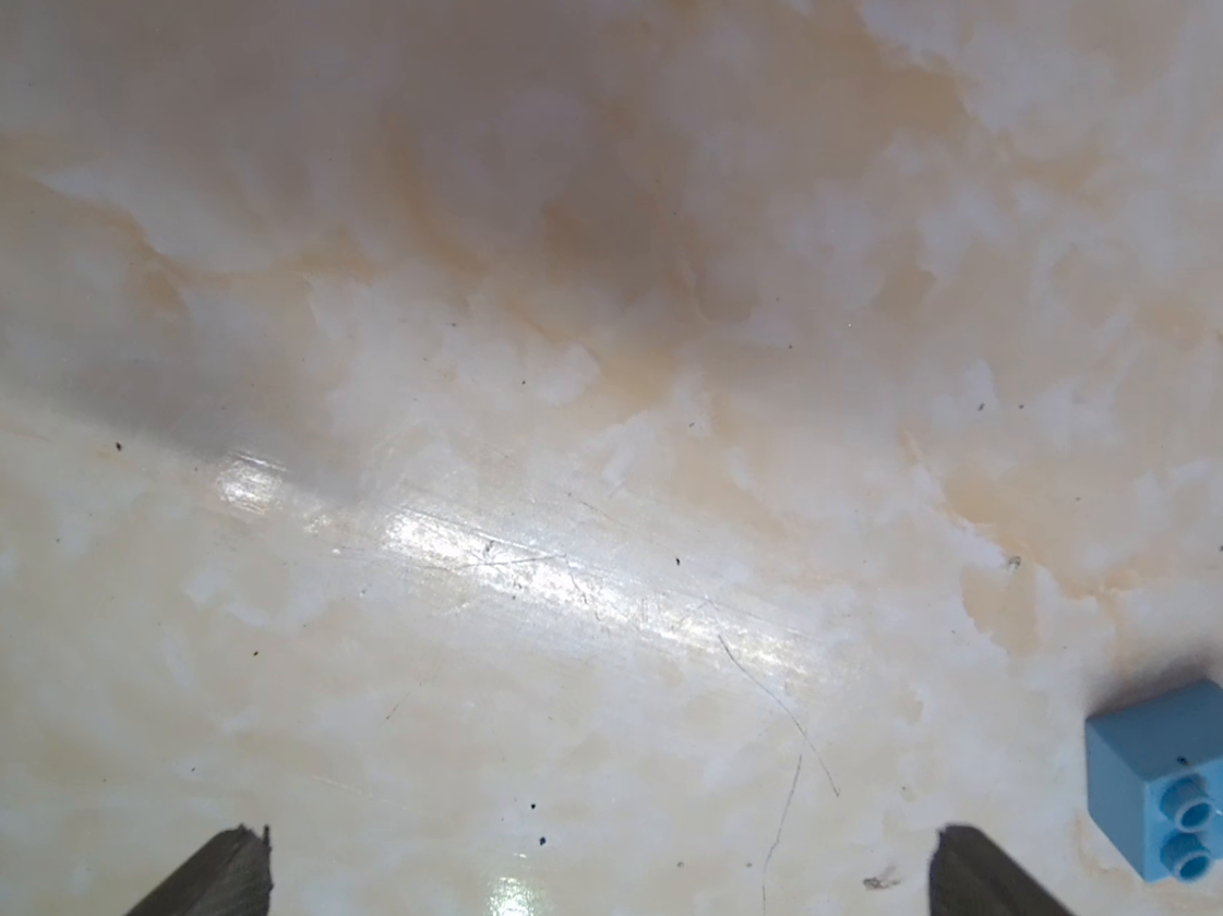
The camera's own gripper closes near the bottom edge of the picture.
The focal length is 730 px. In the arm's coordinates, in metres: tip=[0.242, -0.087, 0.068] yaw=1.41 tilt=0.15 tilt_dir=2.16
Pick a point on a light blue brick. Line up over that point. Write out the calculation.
Light blue brick: at (1182, 754)
Where the gripper would land: (554, 621)
Gap right in the image ≈ 0.138 m
Gap up in the image ≈ -0.032 m
Image right, in the arm's axes = (cos(yaw), sin(yaw)) = (cos(1.41), sin(1.41)) = (0.160, 0.987)
Image up, in the arm's axes = (-sin(yaw), cos(yaw)) = (-0.987, 0.160)
Move = gap right × image right + gap up × image up = 0.138 × (0.160, 0.987) + (-0.032) × (-0.987, 0.160) = (0.054, 0.131) m
New position = tip + move = (0.242, -0.087) + (0.054, 0.131) = (0.296, 0.044) m
Distance to move = √(0.054² + 0.131²) = 0.142 m
Lined up already (within 0.02 m)? 0.142 ≥ 0.02, so no
